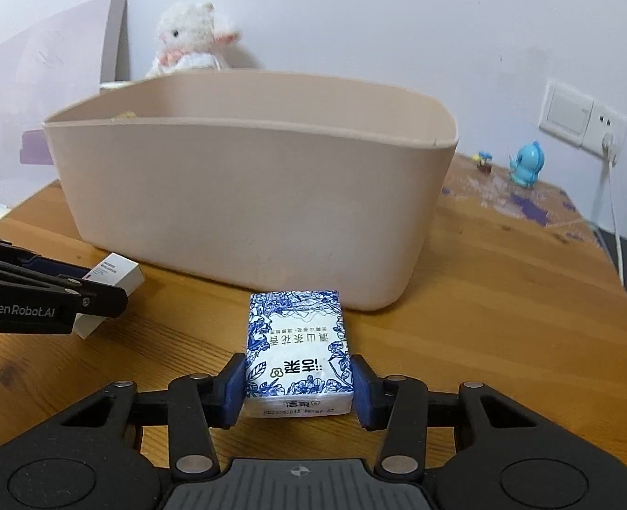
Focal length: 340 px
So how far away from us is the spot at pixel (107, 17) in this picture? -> 48.6 centimetres
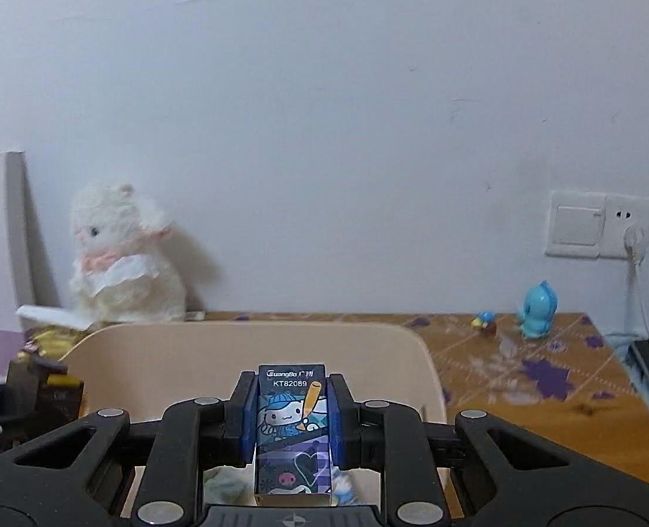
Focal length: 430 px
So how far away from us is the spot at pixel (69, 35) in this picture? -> 51.6 centimetres
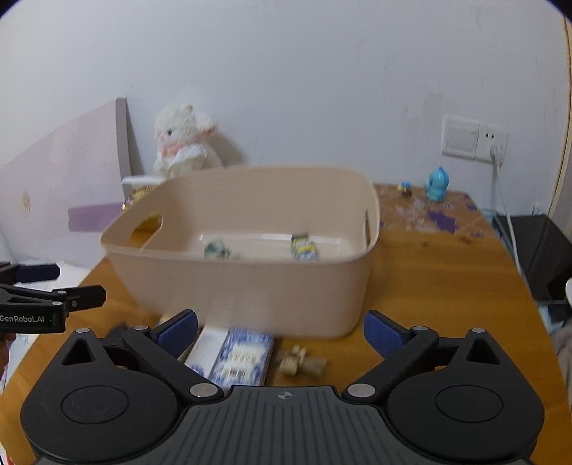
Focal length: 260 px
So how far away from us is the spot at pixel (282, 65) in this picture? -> 46.7 centimetres
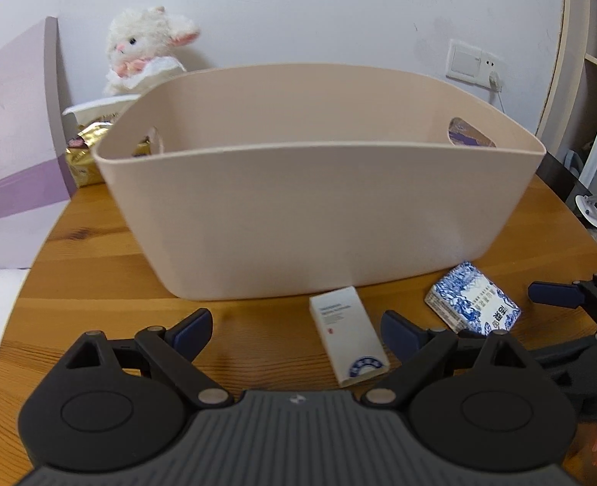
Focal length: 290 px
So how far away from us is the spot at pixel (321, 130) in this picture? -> 30.6 centimetres
